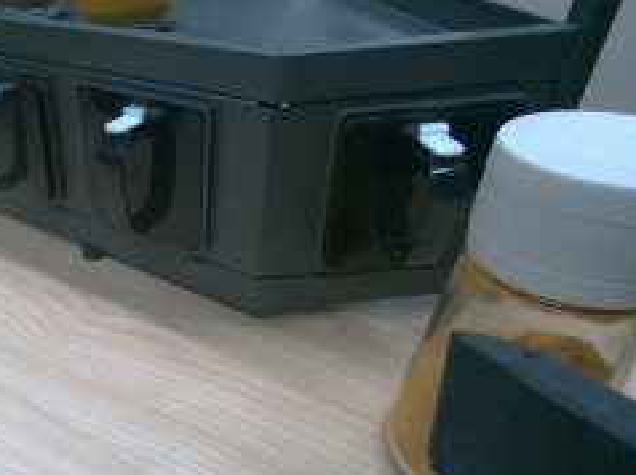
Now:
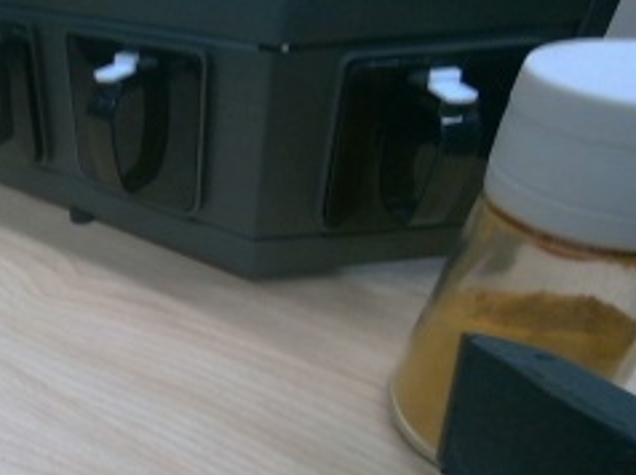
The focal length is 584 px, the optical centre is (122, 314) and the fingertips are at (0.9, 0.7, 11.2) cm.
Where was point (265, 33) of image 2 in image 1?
[265, 92]
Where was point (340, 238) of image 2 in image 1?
[340, 277]
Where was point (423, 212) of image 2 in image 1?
[417, 253]
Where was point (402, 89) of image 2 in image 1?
[394, 139]
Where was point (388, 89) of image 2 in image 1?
[382, 139]
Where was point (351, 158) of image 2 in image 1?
[348, 204]
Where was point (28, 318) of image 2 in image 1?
[42, 353]
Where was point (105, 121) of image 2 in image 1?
[115, 167]
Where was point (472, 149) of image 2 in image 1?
[461, 196]
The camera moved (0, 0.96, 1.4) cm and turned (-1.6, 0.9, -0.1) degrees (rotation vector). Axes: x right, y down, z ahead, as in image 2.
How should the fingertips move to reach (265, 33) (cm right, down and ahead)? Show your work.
Match in image 1: (265, 92)
Lens distortion: small
With the camera's turn undone = (265, 92) rotated by (1.6, -0.9, 0.1) degrees = (257, 74)
Shift in y = 74 - 33 = 41 px
Pixels from centre = 74 - 314 = -240 px
Depth = (focal length · move down - pixels from centre · move ahead) / shift = (584 · 0.96 - (-240) · 1.4) / 41 = (560.64 - (-336)) / 41 = 896.64 / 41 = 21.9 cm
Right of the camera ≈ 5.4 cm
Down from the camera ≈ -10.7 cm
Offset = (right, down, depth) - fingertips = (5.4, -10.7, 21.9) - (0.9, 0.7, 11.2) = (4.5, -11.4, 10.7) cm
Between the fingers? no
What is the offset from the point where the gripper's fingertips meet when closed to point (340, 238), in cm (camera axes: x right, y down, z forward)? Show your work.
Match in image 1: (340, 277)
Lens distortion: small
With the camera's turn undone = (340, 277) rotated by (1.6, -0.9, 0.1) degrees = (330, 261)
Shift in y = 261 - 238 = 23 px
Pixels from centre = 261 - 314 = -53 px
Depth = (focal length · move down - pixels from centre · move ahead) / shift = (584 · 0.96 - (-53) · 1.4) / 23 = (560.64 - (-74.2)) / 23 = 634.84 / 23 = 27.6 cm
Right of the camera = (x - centre x) · depth / focal length = (340 - 122) · 27.6 / 584 = 10.3 cm
Down from the camera = (y - centre y) · depth / focal length = (238 - 314) · 27.6 / 584 = -3.6 cm
Offset = (right, down, depth) - fingertips = (10.3, -3.6, 27.6) - (0.9, 0.7, 11.2) = (9.4, -4.3, 16.4) cm
Between the fingers? no
